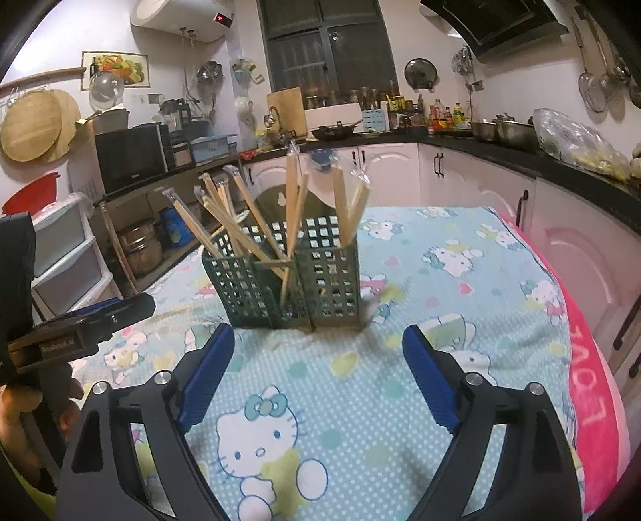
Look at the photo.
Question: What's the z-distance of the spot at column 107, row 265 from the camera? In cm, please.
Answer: I'd say 76.3 cm.

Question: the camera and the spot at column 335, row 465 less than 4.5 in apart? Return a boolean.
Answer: false

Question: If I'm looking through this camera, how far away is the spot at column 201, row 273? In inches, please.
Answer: 18.7 in or so.

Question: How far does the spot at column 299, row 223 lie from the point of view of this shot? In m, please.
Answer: About 0.228 m.

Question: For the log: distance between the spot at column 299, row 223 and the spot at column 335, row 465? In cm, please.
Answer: It comes to 21.6 cm.

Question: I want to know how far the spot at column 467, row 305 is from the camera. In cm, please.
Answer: Close to 27.2 cm.

